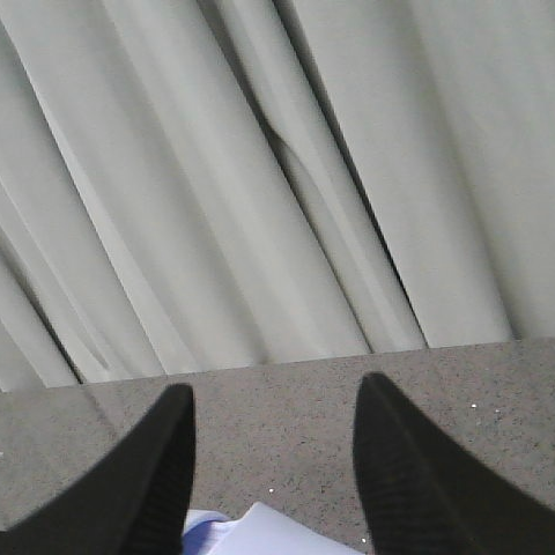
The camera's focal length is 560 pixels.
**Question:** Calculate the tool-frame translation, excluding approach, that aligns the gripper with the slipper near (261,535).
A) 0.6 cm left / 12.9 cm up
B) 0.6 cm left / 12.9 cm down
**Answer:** B

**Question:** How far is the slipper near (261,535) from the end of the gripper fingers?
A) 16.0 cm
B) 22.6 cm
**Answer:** A

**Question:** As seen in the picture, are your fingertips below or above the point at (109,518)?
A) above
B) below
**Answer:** A

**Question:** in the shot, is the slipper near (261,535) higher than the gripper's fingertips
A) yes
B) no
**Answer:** B

